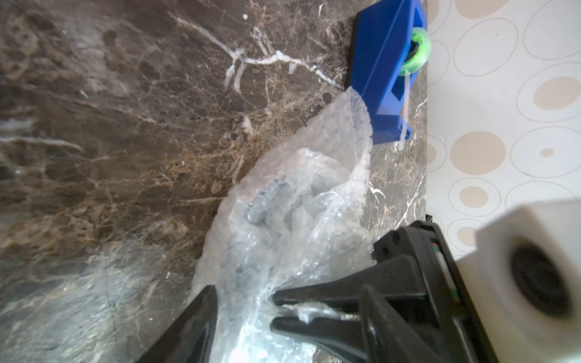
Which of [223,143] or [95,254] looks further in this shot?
[223,143]

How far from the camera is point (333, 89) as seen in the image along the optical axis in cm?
24.1

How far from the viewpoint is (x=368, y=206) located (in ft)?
1.07

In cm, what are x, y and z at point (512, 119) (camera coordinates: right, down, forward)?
(51.0, -13.2, 46.1)

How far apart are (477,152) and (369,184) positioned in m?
0.41

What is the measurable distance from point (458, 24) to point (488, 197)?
0.41 meters

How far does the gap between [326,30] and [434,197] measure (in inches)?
23.27

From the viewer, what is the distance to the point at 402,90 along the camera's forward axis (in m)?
0.24

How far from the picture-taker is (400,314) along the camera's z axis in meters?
0.12

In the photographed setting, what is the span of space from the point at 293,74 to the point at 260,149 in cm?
7.9

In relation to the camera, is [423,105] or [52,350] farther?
[423,105]

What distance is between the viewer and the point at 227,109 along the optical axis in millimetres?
153

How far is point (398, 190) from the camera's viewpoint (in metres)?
0.42

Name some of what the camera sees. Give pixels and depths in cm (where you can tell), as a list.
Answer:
- blue tape dispenser [386,69]: 22.3 cm
- wrap [267,201]

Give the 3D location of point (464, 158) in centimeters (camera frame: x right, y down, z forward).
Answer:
(46.8, -5.8, 53.9)

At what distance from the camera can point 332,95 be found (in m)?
0.24

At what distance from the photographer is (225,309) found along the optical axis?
0.11m
